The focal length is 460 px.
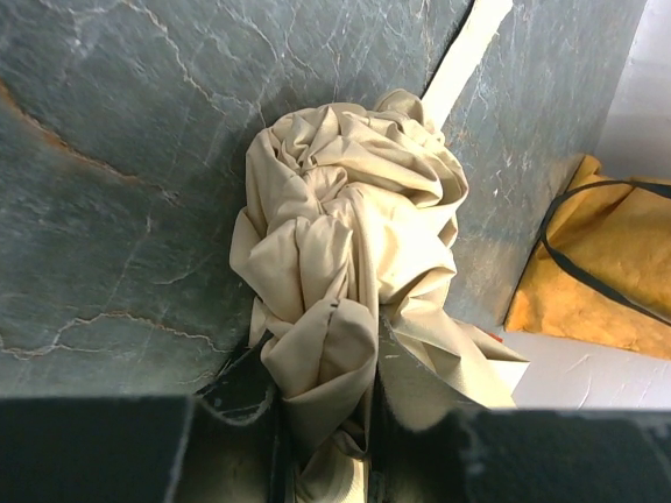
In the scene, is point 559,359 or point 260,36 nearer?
point 260,36

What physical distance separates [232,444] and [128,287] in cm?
7.7

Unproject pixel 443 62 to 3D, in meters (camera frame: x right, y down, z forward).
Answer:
(0.044, -0.077, 0.186)

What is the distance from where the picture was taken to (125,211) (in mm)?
100

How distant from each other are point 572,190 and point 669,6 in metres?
0.23

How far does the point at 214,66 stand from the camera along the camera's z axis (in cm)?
10.2

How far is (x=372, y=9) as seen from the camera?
0.449 feet

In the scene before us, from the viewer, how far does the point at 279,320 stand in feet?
0.32

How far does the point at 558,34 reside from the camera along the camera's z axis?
0.30 metres

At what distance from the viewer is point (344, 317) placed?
8.4cm

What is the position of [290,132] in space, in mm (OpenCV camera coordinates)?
(-11, -29, 110)

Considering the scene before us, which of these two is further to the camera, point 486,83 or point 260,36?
point 486,83

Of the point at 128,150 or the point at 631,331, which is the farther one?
the point at 631,331

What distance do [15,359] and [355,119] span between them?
9.0 centimetres

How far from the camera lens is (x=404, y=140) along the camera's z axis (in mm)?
113

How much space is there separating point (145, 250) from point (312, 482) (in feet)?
0.21

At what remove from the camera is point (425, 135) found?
4.69 inches

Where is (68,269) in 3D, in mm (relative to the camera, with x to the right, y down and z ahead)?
(-56, 4, 95)

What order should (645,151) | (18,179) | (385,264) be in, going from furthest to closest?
(645,151)
(385,264)
(18,179)

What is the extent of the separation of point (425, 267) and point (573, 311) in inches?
25.68

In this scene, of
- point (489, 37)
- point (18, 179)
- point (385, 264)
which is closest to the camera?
point (18, 179)

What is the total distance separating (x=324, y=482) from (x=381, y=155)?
0.238 feet

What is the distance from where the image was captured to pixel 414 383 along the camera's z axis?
85 millimetres
